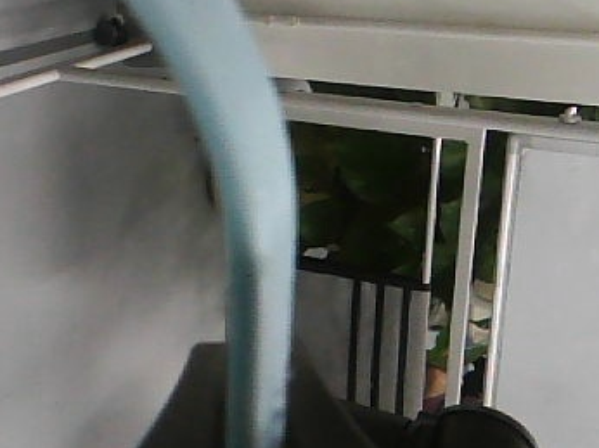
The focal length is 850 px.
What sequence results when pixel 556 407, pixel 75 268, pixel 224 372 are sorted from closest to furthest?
pixel 224 372 → pixel 556 407 → pixel 75 268

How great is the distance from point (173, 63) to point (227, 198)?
14 millimetres

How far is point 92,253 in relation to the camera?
171.7 centimetres

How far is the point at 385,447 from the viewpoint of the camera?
444 mm

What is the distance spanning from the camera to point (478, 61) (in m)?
1.45

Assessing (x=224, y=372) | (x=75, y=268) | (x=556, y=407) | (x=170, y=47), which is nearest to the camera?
(x=170, y=47)

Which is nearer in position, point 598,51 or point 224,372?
point 224,372

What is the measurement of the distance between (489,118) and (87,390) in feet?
3.43

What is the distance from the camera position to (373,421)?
46.9 cm

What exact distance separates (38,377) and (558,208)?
997 mm

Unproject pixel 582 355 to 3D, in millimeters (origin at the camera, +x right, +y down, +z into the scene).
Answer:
(379, 176, 1189)

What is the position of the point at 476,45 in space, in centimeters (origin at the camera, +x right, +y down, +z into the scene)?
(29.7, -29.9, 144.1)

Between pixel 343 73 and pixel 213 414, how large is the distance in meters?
1.47

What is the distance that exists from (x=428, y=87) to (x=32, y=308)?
2.683ft

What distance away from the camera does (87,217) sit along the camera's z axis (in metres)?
1.68

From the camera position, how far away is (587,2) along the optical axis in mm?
1380

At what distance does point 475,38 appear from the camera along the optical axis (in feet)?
4.72

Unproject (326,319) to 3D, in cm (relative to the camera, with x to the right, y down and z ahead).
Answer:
(4.1, 14.4, 130.4)

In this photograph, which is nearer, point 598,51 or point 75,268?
point 598,51

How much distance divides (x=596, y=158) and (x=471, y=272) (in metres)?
0.34

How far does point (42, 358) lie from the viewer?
5.263 ft

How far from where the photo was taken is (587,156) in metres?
1.11

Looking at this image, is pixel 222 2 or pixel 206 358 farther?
pixel 206 358
